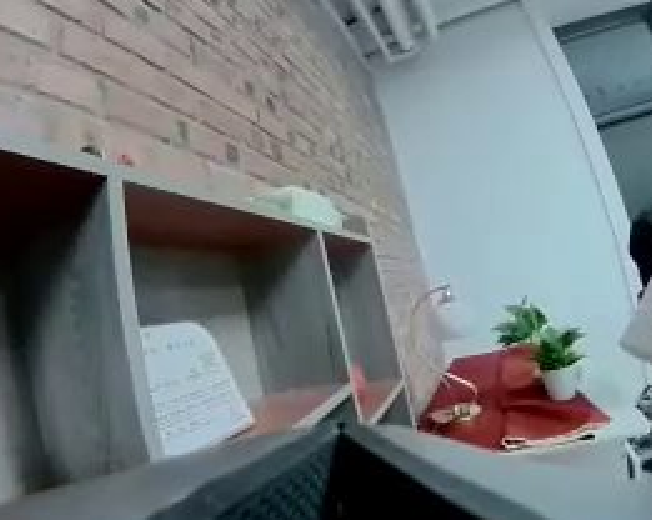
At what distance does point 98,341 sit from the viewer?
0.688 feet

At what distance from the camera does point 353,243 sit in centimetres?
66.7

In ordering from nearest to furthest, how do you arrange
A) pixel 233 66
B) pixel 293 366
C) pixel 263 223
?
1. pixel 263 223
2. pixel 293 366
3. pixel 233 66

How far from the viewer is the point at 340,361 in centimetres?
47.7

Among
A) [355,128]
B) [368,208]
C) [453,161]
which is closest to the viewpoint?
[368,208]

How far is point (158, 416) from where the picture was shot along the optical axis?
276 millimetres

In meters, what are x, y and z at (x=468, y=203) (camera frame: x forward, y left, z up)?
(2.011, -0.793, 0.310)

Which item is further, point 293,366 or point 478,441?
point 478,441

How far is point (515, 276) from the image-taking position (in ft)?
6.24

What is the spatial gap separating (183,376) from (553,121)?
2.24 m

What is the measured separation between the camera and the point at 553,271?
182.4 cm

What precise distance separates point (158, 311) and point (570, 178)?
212.2 cm

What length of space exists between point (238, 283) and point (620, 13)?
3130 mm

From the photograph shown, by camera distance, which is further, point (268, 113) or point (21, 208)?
point (268, 113)

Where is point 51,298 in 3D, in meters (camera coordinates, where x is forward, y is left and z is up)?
(0.233, 0.193, -0.029)

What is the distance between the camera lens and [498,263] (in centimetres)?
193.9

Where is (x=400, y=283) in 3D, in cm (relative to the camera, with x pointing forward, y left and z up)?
(150.6, -30.2, -9.8)

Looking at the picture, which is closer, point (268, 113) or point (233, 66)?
point (233, 66)

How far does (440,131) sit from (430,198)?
0.41 m

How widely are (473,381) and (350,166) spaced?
3.153 ft

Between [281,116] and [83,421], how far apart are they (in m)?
0.75

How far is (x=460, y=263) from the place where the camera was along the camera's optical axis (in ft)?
6.61

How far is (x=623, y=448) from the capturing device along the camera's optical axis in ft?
2.12
